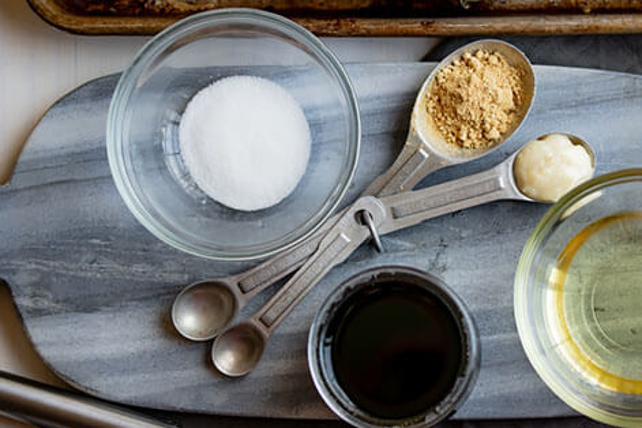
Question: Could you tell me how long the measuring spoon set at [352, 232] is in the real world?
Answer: approximately 18.5 centimetres

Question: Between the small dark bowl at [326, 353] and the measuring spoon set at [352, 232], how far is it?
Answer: approximately 5.4 centimetres

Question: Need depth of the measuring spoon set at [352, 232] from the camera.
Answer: approximately 55.9 centimetres

